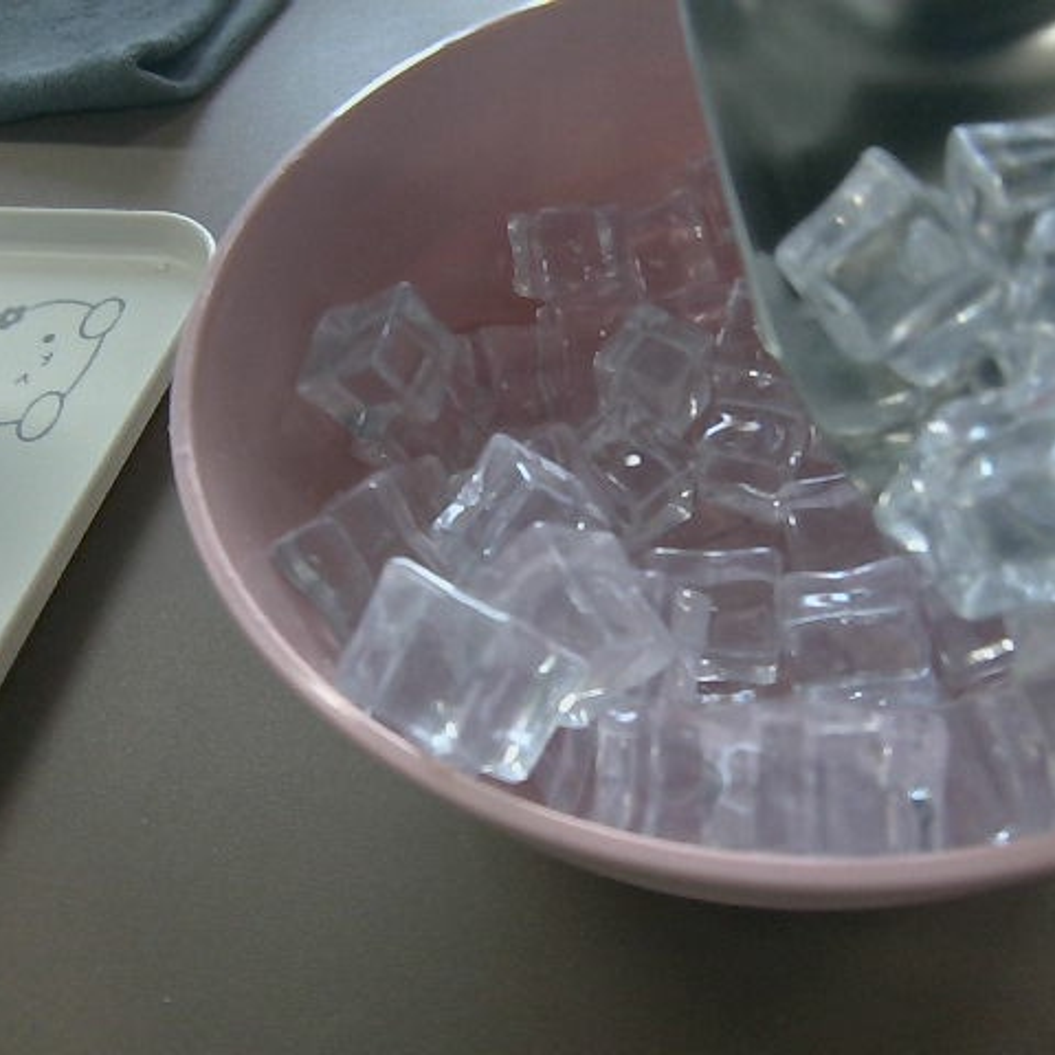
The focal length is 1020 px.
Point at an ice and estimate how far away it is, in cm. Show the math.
Position in the image: (445, 669)
Opposite edges: (361, 624), (552, 732)
Apparent size = √((552 - 361)² + (732 - 624)²) = 219 px
True size ≈ 3.6 cm
Depth = focal length · true size / apparent size = 1020 · 3.6 / 219 = 16.8 cm
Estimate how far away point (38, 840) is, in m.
0.227
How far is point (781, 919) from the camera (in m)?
0.199
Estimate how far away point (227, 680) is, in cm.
24.5
